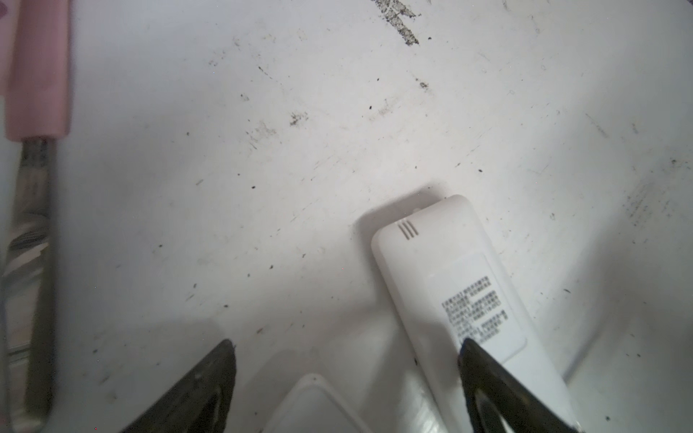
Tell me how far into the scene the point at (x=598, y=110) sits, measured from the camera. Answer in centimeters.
17.3
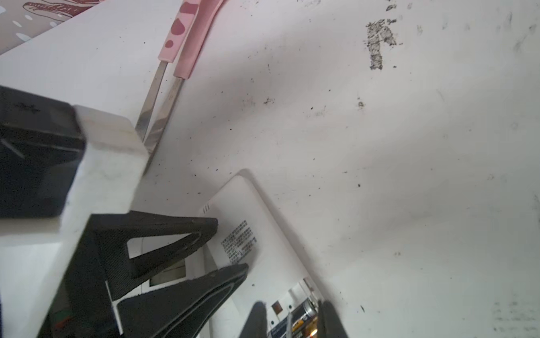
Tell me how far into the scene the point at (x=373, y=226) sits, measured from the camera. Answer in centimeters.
18.4
